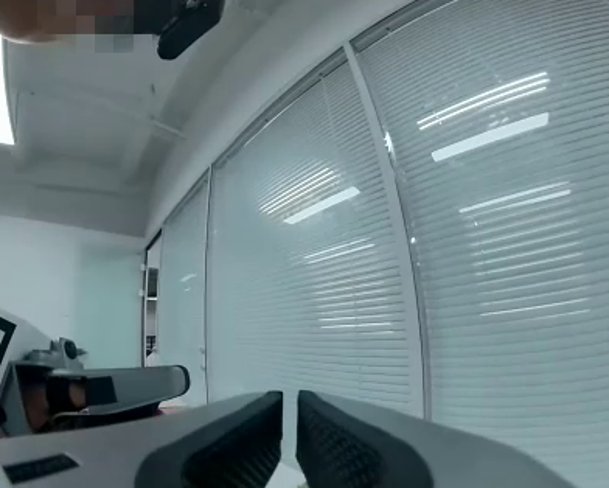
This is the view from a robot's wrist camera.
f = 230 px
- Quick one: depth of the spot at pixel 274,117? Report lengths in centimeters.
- 114.2 centimeters.
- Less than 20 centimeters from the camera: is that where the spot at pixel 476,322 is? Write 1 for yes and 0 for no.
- 0
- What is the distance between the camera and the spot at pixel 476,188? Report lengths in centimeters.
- 47.7 centimeters.
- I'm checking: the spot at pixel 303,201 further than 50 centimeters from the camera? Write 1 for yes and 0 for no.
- 1
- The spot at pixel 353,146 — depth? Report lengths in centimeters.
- 74.7 centimeters.
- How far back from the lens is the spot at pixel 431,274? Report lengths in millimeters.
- 509 millimeters.
